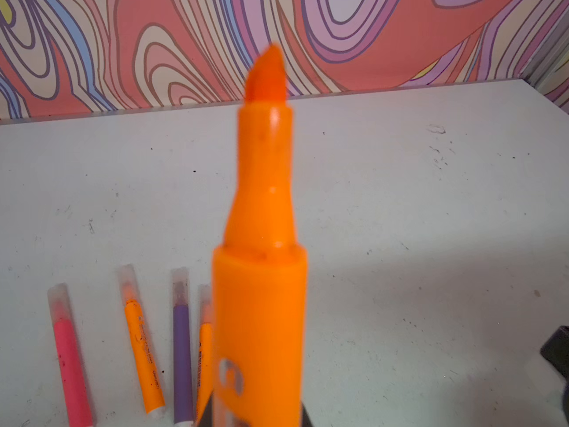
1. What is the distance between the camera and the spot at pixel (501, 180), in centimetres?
46.6 centimetres
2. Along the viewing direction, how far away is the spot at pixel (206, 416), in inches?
2.9 inches
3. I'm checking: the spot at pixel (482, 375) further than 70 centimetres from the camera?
no
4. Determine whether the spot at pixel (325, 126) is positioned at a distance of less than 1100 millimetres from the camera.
yes
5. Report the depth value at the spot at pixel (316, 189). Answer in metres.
0.410 metres
